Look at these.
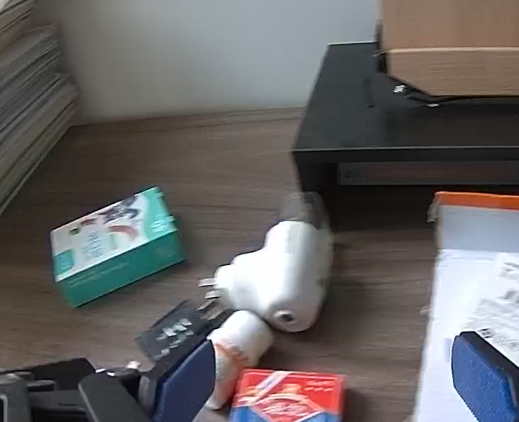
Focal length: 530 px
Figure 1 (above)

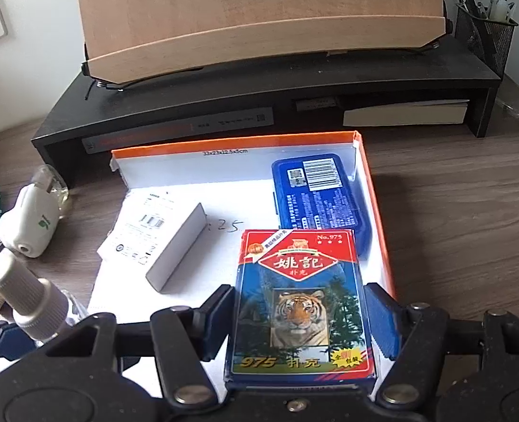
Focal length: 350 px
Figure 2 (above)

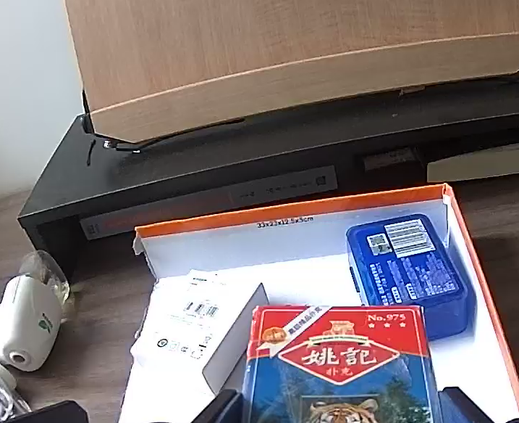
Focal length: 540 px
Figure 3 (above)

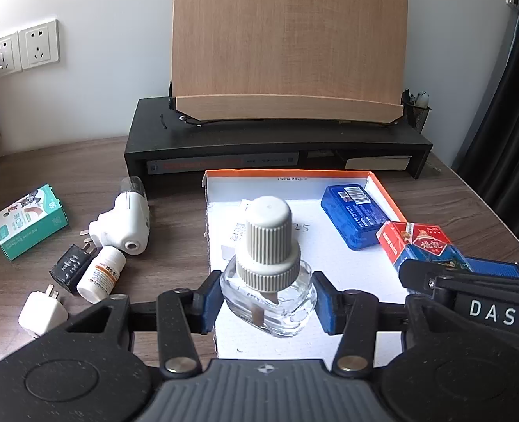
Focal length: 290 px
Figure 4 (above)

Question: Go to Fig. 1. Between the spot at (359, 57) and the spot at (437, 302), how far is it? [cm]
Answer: A straight line from the spot at (437, 302) to the spot at (359, 57) would be 24.4 centimetres long.

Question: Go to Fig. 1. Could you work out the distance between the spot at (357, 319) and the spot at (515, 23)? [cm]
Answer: Between the spot at (357, 319) and the spot at (515, 23), the distance is 24.2 centimetres.

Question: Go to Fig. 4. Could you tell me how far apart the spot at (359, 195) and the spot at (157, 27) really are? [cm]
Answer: distance from the spot at (359, 195) to the spot at (157, 27) is roughly 42.6 centimetres

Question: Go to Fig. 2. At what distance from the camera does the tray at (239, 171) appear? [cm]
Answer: From where the picture was taken, the tray at (239, 171) is about 32.2 centimetres away.

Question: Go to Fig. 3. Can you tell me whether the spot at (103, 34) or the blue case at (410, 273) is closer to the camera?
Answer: From the camera's viewpoint, the closer of the spot at (103, 34) and the blue case at (410, 273) is the blue case at (410, 273).

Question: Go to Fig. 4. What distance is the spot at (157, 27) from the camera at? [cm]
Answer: The depth of the spot at (157, 27) is 40.5 centimetres.

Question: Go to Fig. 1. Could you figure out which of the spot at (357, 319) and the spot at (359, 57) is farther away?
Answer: Checking the spot at (357, 319) against the spot at (359, 57), the farther from the camera turns out to be the spot at (359, 57).

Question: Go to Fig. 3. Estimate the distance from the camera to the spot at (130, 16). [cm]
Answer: The spot at (130, 16) appears at a camera distance of 41.7 centimetres.

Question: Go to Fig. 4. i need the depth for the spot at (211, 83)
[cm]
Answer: As far as I can tell, the spot at (211, 83) is 37.2 centimetres from the camera.

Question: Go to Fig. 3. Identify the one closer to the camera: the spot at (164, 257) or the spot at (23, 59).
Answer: Of the spot at (23, 59) and the spot at (164, 257), the one nearer the lens is the spot at (164, 257).

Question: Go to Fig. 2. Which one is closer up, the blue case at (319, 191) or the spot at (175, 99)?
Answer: Between the spot at (175, 99) and the blue case at (319, 191), the nearer to the camera turns out to be the blue case at (319, 191).

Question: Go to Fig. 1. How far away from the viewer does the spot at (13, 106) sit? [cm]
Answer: Along the camera's viewing axis, the spot at (13, 106) is 54.4 centimetres out.

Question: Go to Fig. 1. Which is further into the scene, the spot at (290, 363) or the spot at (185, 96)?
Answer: Comparing how far the spot at (290, 363) and the spot at (185, 96) are from the camera, the farther is the spot at (185, 96).

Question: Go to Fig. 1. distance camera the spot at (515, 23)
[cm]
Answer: The camera sees the spot at (515, 23) at a depth of 33.9 centimetres.

